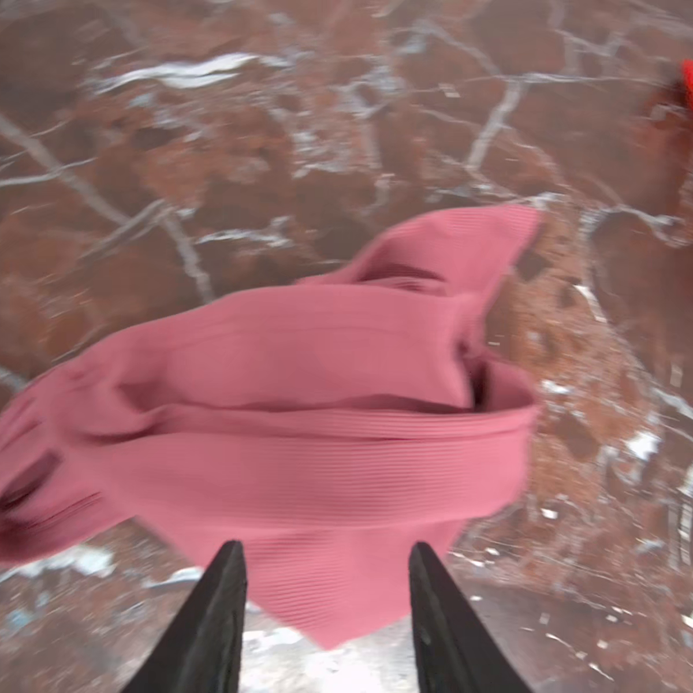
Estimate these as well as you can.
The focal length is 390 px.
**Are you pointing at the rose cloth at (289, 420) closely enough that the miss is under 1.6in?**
Yes.

